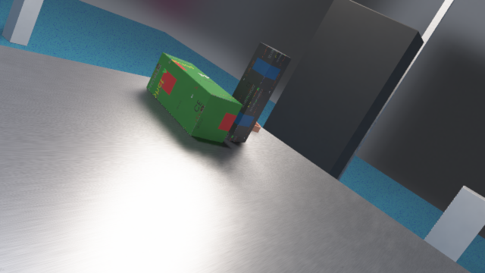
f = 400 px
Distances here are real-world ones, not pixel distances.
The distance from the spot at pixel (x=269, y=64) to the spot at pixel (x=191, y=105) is 142 mm.
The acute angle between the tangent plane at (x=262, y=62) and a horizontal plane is 90°.
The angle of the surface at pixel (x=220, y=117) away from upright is 0°.
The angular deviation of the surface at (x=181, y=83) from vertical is 0°.
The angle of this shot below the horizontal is 14°.
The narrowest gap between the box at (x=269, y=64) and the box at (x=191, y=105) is 19 mm.
